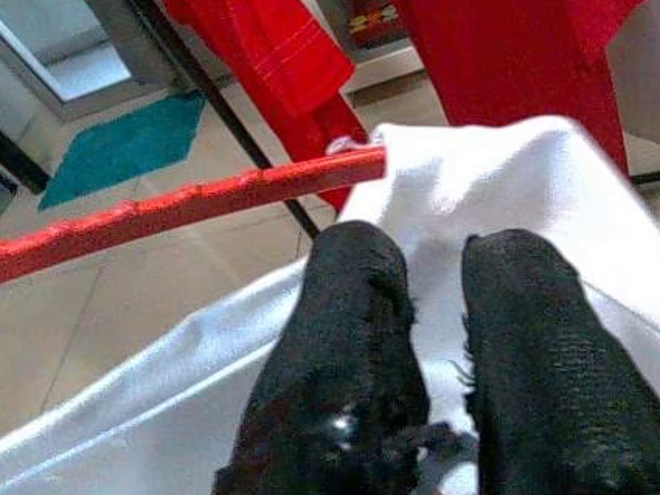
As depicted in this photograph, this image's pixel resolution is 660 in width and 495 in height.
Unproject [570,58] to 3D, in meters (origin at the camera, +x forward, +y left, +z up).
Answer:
(0.610, -0.250, 0.196)

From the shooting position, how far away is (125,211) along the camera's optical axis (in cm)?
17.7

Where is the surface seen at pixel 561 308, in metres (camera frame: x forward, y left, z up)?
(0.068, -0.026, -0.007)

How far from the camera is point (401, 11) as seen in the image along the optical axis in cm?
78.3

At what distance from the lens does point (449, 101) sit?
0.846 meters

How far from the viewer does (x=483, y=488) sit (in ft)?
0.224

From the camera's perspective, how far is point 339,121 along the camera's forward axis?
0.747 m

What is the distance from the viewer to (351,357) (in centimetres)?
6.5

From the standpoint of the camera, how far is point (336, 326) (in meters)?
0.068

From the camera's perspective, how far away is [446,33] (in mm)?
740

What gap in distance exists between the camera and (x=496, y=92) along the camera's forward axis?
762 millimetres

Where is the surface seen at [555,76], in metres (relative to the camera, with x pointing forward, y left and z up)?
(0.657, -0.250, 0.189)
